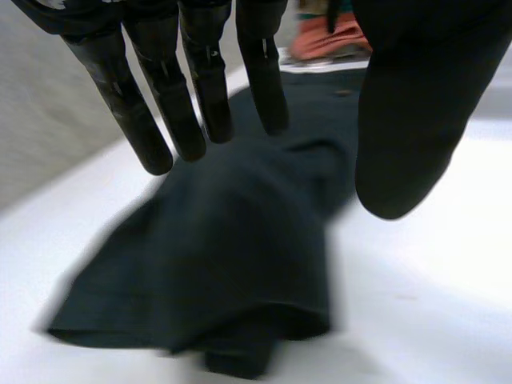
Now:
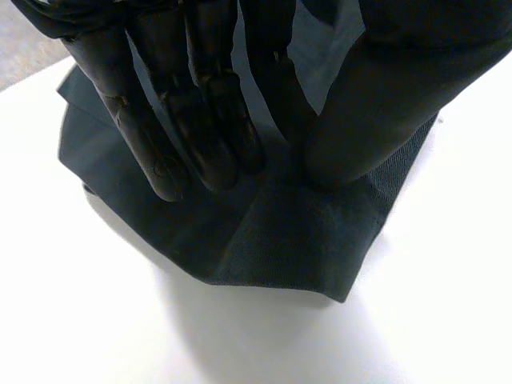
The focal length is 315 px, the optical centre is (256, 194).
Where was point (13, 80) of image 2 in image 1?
out of view
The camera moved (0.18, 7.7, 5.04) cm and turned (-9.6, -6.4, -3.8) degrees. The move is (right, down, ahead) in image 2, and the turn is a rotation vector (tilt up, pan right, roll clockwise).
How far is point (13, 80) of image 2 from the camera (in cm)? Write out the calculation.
In image 1: out of view, so can't triangulate
Depth by eye ≈ 56.9 cm
